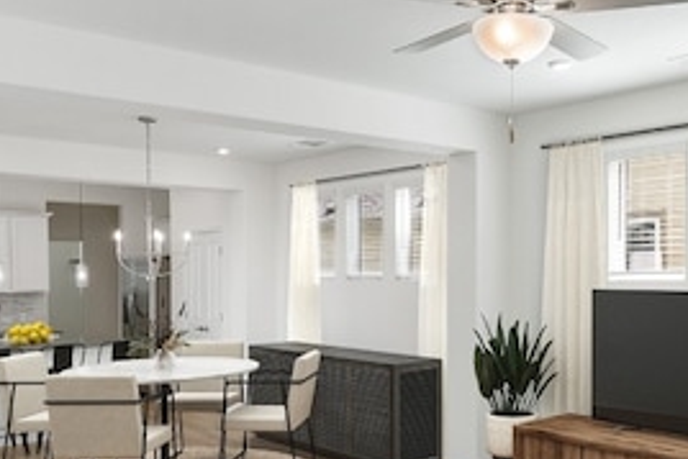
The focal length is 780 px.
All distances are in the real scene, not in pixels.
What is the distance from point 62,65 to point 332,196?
12.8 ft

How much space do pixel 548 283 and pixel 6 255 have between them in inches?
248

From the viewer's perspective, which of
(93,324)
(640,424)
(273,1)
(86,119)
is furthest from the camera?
(93,324)

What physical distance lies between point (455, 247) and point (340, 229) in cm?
207

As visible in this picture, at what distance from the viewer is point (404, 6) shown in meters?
3.55

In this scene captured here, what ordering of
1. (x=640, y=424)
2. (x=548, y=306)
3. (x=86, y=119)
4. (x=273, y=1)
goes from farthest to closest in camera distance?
(x=86, y=119) > (x=548, y=306) > (x=640, y=424) > (x=273, y=1)

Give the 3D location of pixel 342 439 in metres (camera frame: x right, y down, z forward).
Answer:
(0.01, 1.71, 6.30)

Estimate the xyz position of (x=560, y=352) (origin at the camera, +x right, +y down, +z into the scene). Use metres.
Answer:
(1.52, 0.86, 5.24)

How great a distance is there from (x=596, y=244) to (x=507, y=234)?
861 mm

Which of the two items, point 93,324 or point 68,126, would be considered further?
point 93,324

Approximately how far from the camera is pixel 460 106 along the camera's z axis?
18.3ft

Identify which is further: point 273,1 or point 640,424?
point 640,424

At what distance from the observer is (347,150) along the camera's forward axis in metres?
7.46

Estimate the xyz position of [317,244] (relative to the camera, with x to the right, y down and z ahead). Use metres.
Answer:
(-0.22, 0.17, 7.88)

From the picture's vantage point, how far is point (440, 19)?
3676 mm

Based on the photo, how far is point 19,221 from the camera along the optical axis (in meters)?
9.29

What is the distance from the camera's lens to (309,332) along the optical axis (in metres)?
7.90

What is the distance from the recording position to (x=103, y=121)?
21.2 ft

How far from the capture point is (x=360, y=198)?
7.48m

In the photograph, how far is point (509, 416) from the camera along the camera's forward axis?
5.10 metres

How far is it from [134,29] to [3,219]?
581 centimetres

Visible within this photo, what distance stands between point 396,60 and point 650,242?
1976 millimetres

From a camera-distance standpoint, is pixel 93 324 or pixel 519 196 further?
pixel 93 324
